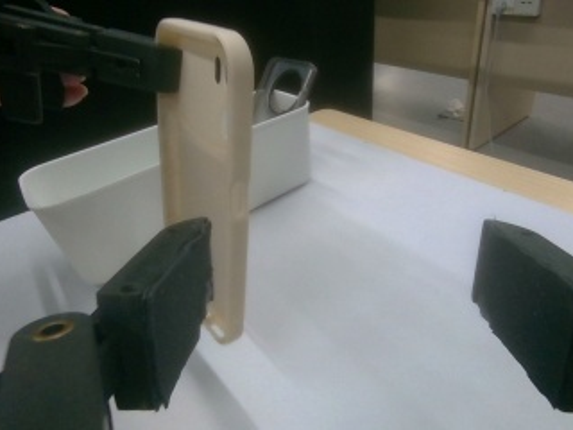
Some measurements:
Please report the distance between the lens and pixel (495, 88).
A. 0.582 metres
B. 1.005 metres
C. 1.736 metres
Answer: C
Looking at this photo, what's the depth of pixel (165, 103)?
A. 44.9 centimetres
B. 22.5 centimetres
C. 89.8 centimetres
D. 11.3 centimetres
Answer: B
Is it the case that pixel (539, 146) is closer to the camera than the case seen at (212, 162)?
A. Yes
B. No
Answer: B
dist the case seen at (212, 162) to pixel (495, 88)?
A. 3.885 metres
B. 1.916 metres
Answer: B
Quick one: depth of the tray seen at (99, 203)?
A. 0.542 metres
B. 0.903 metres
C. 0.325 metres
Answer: C
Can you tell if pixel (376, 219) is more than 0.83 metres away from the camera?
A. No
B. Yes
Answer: A
